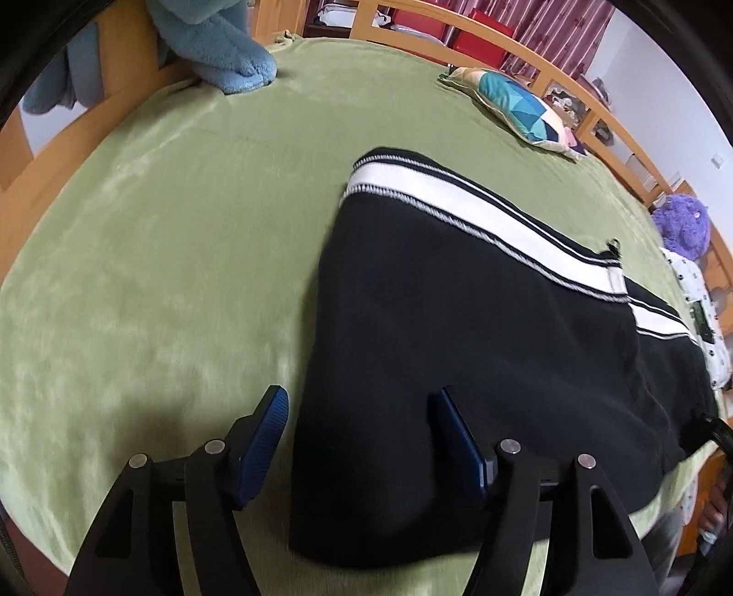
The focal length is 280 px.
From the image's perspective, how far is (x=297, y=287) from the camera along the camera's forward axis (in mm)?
159

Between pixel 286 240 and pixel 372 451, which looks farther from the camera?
pixel 286 240

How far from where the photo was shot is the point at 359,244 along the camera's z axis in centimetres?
14.6

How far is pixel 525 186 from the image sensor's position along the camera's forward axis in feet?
1.04

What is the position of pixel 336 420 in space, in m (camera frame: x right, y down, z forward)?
(-0.010, 0.039, 0.104)

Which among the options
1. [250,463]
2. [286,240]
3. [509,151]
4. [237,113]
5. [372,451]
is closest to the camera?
[250,463]

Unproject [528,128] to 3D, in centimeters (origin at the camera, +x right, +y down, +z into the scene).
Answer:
(33.3, -38.3, 39.8)

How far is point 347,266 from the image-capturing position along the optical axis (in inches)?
5.49

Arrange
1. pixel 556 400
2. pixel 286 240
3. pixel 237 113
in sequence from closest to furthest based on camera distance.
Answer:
1. pixel 556 400
2. pixel 286 240
3. pixel 237 113

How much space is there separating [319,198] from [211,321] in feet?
0.40

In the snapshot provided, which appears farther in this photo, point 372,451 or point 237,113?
point 237,113

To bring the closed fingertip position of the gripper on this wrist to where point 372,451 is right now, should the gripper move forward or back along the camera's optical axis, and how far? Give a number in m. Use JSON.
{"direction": "back", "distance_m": 0.033}

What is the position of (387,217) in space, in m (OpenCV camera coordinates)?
(0.015, -0.059, 0.156)

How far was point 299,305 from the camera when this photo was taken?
0.15m

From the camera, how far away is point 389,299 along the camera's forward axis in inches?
5.33

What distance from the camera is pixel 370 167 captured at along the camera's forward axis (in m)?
0.17

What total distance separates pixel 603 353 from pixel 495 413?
5.39 inches

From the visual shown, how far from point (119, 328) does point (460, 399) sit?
0.18 m

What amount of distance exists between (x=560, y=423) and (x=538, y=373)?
1.33 inches

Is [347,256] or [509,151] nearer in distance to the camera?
[347,256]

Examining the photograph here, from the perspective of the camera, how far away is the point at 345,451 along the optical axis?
0.324 feet

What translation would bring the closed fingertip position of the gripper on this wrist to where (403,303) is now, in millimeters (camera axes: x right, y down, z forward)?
(20, -43, 7)

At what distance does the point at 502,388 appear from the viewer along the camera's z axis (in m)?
0.13

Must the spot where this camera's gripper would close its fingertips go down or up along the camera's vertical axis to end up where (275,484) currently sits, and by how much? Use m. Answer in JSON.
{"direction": "down", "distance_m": 0.039}

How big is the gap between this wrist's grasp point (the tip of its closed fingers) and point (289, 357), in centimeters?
4.1

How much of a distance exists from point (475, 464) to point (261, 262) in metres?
0.15

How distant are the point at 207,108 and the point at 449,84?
0.62 metres
